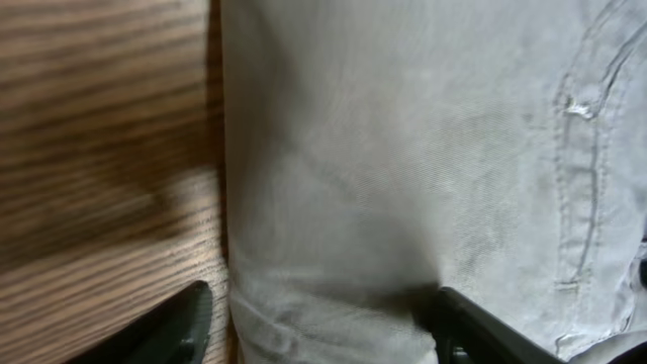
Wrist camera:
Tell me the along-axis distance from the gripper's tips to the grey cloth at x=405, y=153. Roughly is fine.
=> 3 centimeters
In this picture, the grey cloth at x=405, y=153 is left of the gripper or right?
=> Right
